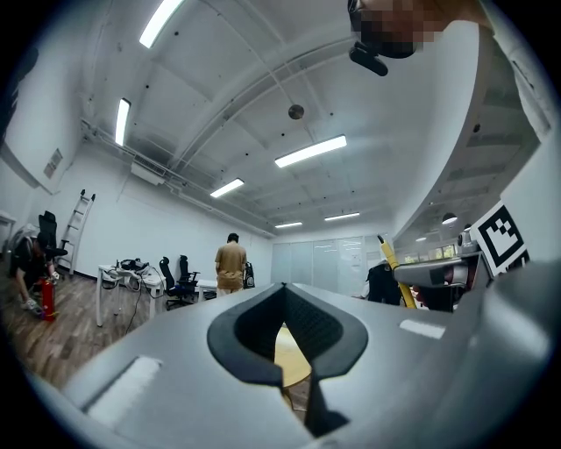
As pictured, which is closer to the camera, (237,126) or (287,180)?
(237,126)

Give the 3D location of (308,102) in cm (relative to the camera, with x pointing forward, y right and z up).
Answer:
(133.9, 34.9, 156.6)

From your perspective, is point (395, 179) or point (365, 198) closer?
point (395, 179)

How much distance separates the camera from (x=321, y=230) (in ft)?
13.481

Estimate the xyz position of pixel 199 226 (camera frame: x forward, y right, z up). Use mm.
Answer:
(3088, -2122, -89)

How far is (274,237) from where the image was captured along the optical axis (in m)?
4.738

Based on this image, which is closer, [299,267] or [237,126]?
[237,126]

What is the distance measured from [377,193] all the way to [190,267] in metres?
5.012

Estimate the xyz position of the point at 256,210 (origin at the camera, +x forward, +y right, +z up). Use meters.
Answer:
(3.940, -0.772, 0.400)

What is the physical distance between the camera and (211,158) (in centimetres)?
217.8

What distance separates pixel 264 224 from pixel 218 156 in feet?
8.525

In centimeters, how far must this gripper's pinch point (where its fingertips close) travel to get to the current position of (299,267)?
418.7

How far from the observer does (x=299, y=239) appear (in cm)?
434.0

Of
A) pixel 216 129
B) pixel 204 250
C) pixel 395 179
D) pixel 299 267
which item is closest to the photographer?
pixel 216 129

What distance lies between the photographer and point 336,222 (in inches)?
156.44

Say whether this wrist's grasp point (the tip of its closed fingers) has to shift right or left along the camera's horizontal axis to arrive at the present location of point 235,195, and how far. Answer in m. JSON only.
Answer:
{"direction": "left", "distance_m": 1.205}

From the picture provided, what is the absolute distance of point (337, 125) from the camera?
160.5cm

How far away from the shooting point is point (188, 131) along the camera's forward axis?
1.564 meters

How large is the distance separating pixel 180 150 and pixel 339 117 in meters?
2.651

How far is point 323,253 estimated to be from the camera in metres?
3.856

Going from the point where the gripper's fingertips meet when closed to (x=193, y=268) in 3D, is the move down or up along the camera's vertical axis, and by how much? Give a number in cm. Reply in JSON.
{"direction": "down", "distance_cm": 105.8}

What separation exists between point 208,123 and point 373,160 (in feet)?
9.476

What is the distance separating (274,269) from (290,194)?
2642mm

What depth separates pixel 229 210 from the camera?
3.489m

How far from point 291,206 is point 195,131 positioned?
9.351 ft

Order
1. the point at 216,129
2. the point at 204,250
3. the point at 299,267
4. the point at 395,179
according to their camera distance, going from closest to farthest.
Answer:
the point at 216,129 → the point at 395,179 → the point at 204,250 → the point at 299,267

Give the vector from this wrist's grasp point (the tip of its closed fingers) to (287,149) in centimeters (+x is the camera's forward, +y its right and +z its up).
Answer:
(196.6, 9.4, 130.6)
